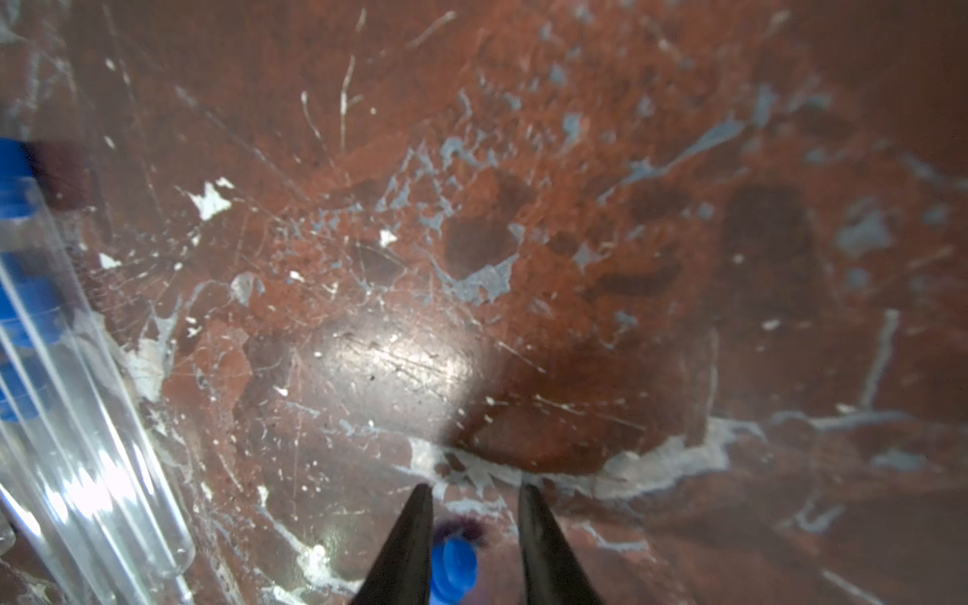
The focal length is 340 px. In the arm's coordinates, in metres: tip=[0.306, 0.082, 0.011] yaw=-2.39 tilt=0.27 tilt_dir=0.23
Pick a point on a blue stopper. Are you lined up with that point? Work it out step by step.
Blue stopper: at (451, 555)
Spot straight below the gripper: (479, 482)
Gap right in the picture ≈ -0.006 m
Gap up in the picture ≈ -0.021 m
Picture right, in the arm's axes = (cos(yaw), sin(yaw)) = (cos(-2.39), sin(-2.39)) = (-0.731, -0.683)
Picture up, in the arm's axes = (-sin(yaw), cos(yaw)) = (0.683, -0.731)
Move = gap right * picture right + gap up * picture up = -0.006 * (-0.731, -0.683) + (-0.021) * (0.683, -0.731) = (-0.010, 0.019) m
New position = tip + move = (0.306, 0.082) + (-0.010, 0.019) = (0.296, 0.101) m
Distance to move = sqrt((-0.010)^2 + 0.019^2) = 0.021 m
Lined up (within 0.02 m)? 0.021 >= 0.02, so no
